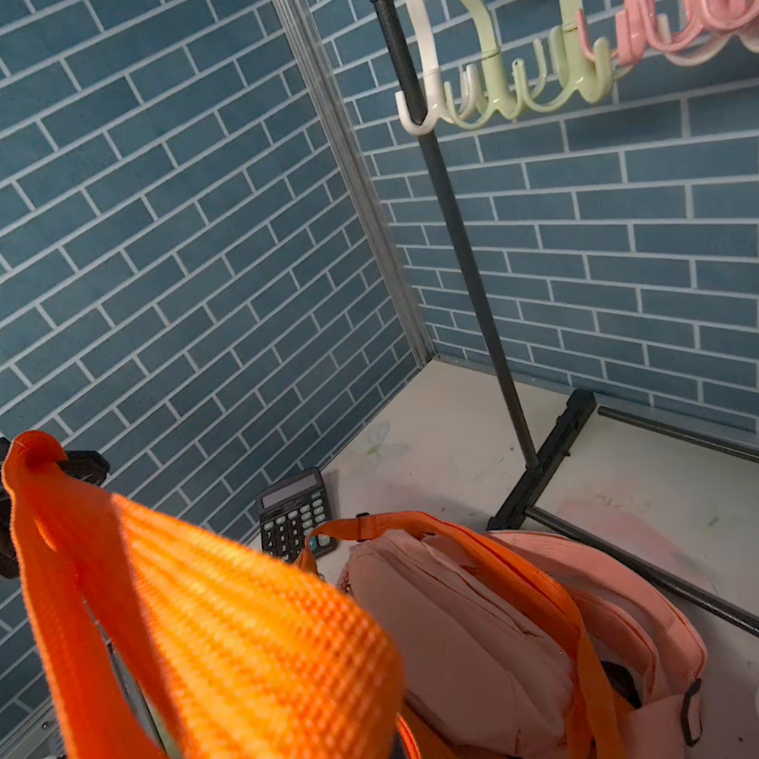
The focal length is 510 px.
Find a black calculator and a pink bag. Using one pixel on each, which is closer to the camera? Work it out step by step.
Black calculator: pixel (296, 502), depth ≈ 82.3 cm
Pink bag: pixel (488, 673), depth ≈ 40.7 cm
Depths: 40.7 < 82.3
Closer: pink bag
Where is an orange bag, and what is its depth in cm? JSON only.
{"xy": [321, 695], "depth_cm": 7.0}
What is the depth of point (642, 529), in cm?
58.7
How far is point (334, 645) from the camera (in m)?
0.074
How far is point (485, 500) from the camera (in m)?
0.711
